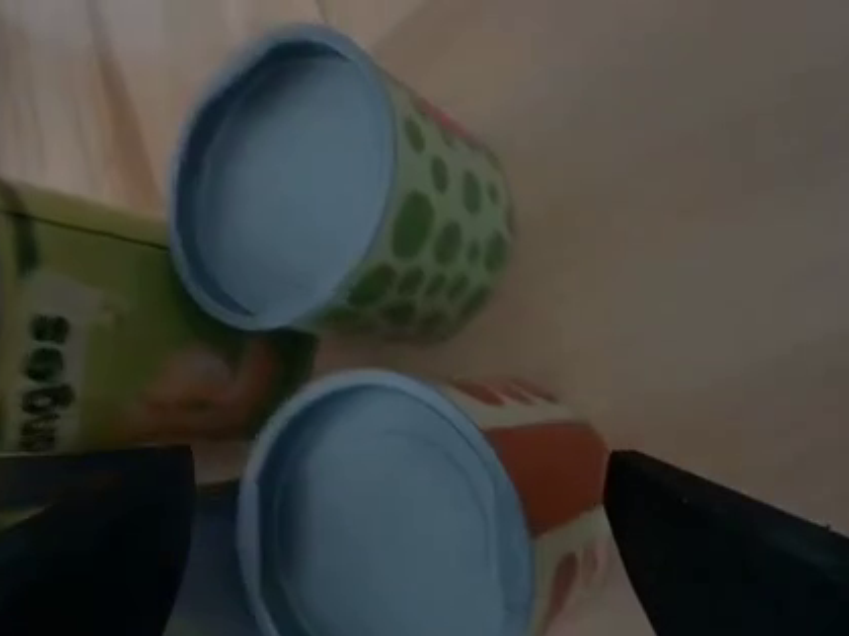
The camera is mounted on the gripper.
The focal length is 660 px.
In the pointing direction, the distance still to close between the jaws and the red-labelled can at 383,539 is 1.2 centimetres.
